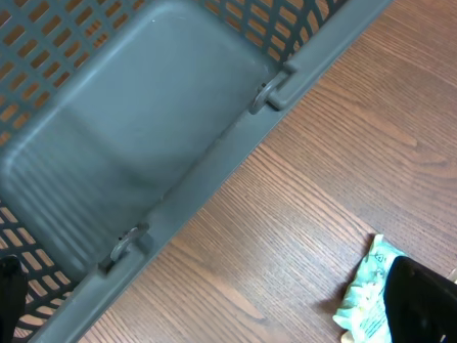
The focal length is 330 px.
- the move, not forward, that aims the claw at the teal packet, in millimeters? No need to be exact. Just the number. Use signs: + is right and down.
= [+177, +226]
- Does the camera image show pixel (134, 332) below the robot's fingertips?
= yes
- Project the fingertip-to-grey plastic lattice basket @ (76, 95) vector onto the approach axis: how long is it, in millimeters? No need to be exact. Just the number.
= 370
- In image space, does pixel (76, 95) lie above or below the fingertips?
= above
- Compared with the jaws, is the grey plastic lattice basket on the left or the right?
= left
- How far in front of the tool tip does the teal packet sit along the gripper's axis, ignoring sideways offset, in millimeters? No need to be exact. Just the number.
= 166
